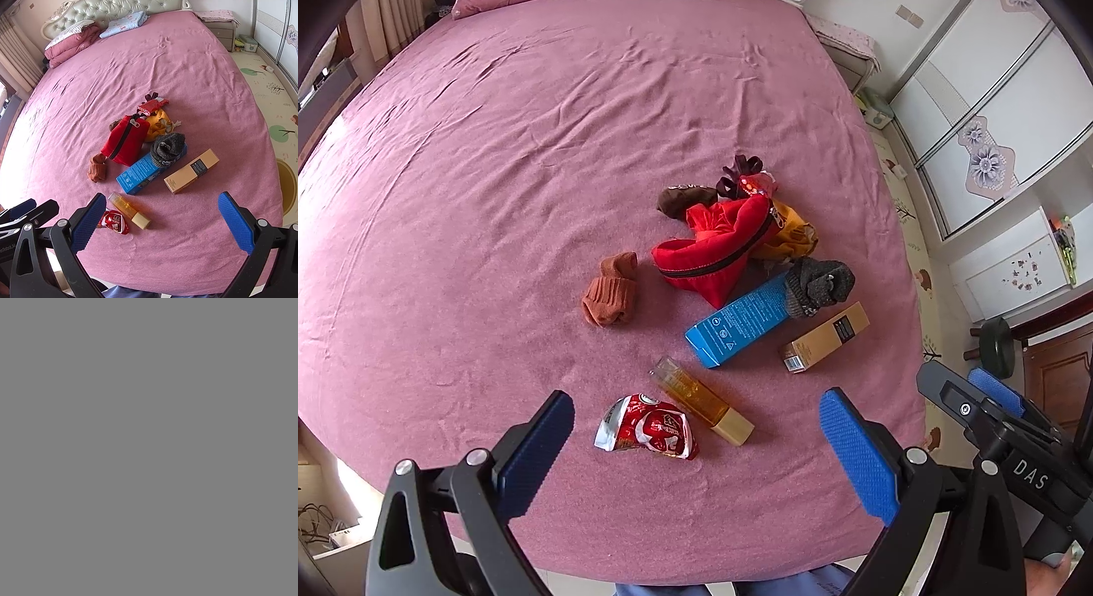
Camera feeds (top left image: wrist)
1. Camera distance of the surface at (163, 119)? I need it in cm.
30.8 centimetres.
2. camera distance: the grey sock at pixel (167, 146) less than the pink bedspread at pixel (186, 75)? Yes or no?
Yes.
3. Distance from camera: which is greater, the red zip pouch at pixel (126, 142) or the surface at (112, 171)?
The surface at (112, 171).
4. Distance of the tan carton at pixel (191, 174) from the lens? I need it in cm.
28.3 centimetres.
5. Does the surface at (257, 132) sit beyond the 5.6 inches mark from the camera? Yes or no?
Yes.
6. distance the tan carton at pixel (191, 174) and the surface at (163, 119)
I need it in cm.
13.4 centimetres.
